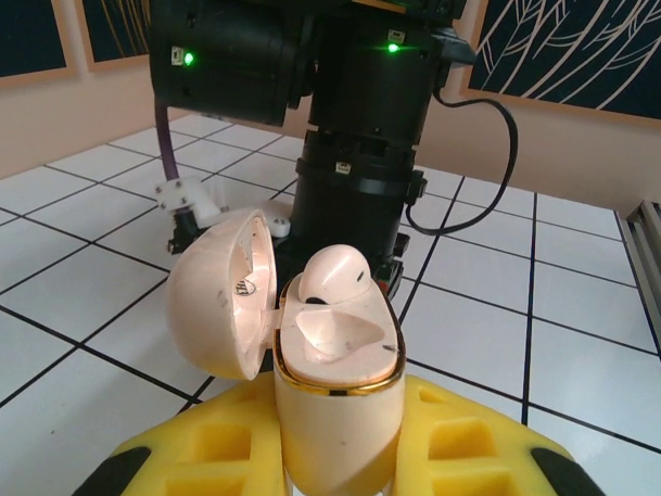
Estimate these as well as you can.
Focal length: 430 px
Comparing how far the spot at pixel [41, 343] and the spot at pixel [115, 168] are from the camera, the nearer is the spot at pixel [41, 343].
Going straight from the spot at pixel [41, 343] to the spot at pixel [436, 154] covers 0.601 m.
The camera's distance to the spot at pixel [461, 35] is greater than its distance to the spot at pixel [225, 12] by 0.441 m.
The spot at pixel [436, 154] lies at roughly 0.709 m from the camera.
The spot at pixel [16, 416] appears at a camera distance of 0.254 m.
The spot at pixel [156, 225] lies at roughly 0.449 m from the camera.
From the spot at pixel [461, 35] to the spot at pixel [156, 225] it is 0.492 m.
